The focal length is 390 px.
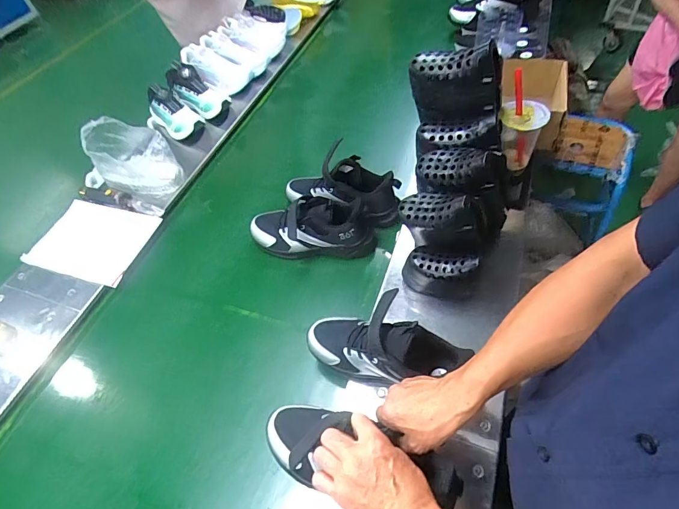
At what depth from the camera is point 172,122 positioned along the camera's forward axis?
3.483ft

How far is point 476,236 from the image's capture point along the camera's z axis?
657mm

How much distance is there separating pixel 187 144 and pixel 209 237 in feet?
1.163

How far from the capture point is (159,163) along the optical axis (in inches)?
36.94

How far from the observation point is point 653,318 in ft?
0.877

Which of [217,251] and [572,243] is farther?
[572,243]

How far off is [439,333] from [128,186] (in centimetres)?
79.1

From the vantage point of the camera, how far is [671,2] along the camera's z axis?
1.165m

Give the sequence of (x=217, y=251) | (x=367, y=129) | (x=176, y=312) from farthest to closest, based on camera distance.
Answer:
1. (x=367, y=129)
2. (x=217, y=251)
3. (x=176, y=312)

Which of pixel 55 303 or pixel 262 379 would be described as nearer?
pixel 262 379

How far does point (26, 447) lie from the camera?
25.56 inches

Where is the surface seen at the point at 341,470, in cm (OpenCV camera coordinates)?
(0.2, 23.3, 42.1)

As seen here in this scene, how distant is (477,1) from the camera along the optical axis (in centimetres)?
116.3

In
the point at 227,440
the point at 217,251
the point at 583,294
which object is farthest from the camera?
the point at 217,251

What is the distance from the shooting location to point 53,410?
2.232 ft

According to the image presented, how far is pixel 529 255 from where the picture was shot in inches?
58.32

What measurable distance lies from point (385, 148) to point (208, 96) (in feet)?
1.714

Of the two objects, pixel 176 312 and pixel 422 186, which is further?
pixel 176 312

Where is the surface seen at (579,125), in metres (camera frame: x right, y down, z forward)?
(0.658, -0.354, 1.068)

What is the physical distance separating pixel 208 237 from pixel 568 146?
3.174 ft

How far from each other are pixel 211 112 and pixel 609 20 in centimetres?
206.8

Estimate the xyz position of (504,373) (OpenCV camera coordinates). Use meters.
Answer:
(0.168, 0.122, 0.398)

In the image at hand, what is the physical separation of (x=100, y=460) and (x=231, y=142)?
2.602ft
